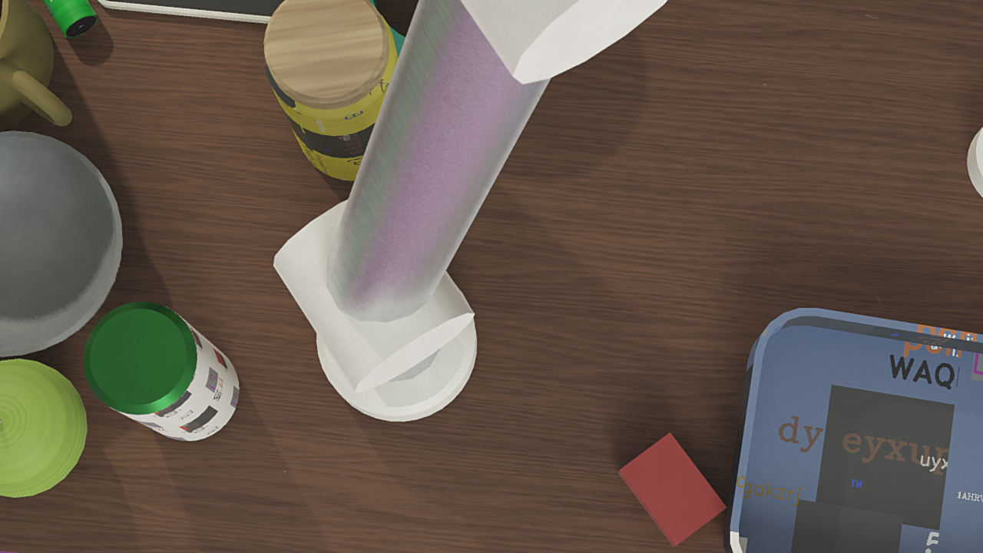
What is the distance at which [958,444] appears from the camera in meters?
0.968

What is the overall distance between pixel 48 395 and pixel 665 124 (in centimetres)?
35.6

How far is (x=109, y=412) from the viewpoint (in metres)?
0.984

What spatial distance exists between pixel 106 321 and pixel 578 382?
10.22 inches

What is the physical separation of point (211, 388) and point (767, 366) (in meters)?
0.293

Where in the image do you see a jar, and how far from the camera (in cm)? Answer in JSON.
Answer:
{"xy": [330, 77], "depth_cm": 85.8}

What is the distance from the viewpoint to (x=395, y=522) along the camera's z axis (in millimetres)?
970

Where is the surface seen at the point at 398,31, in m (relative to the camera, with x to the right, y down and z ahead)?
(-0.051, -0.135, 1.019)

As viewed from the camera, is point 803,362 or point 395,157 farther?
point 803,362

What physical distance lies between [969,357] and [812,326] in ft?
0.274

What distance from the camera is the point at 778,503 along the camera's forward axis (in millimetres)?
965

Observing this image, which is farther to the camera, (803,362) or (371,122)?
(803,362)

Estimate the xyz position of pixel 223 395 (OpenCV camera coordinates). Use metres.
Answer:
(-0.136, 0.060, 0.936)

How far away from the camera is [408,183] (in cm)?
64.8

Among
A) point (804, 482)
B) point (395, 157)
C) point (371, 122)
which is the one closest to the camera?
point (395, 157)

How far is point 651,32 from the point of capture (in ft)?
3.334

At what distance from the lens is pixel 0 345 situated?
3.181ft

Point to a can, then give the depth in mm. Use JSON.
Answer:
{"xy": [160, 372], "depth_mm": 852}

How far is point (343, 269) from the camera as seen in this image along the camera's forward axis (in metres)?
0.760
